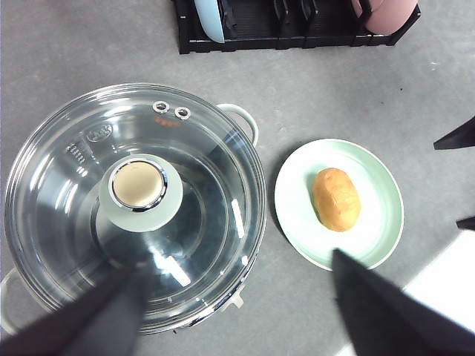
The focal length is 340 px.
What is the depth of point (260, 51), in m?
0.587
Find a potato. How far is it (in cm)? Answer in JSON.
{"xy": [337, 203], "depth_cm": 47.0}
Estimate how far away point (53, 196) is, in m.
0.356
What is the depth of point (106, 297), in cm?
8.1
